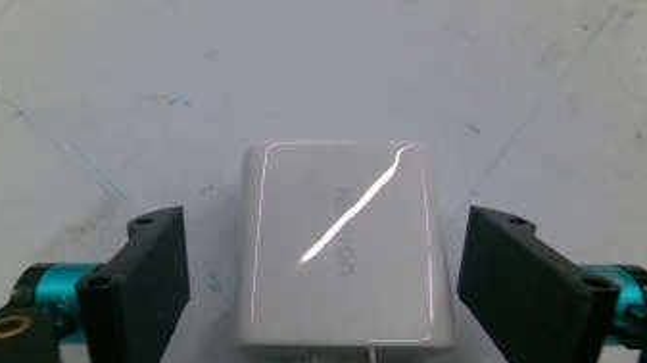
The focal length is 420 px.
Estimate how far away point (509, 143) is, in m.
0.130
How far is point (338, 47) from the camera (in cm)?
14.6
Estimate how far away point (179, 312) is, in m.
0.095
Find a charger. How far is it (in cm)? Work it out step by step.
Pixel: (342, 290)
Edges: (239, 285), (448, 285)
Size in the image = 448 - 239 = 209 px
True size ≈ 4.4 cm
Depth = focal length * true size / size in the image = 420 * 4.4 / 209 = 8.8 cm
